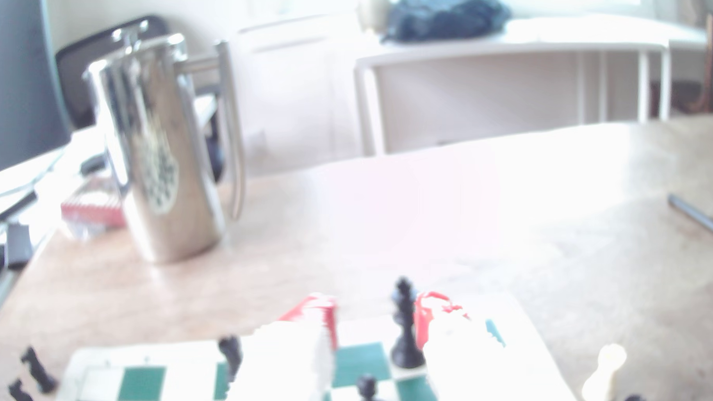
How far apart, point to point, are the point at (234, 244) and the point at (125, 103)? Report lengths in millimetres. 171 millimetres
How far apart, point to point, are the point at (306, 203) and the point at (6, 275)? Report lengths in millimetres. 416 millimetres
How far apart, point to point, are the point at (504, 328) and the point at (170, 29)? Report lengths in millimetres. 2178 millimetres
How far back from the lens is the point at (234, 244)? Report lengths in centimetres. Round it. 44 centimetres
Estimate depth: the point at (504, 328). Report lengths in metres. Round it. 0.30 metres
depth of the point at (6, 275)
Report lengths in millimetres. 439 millimetres
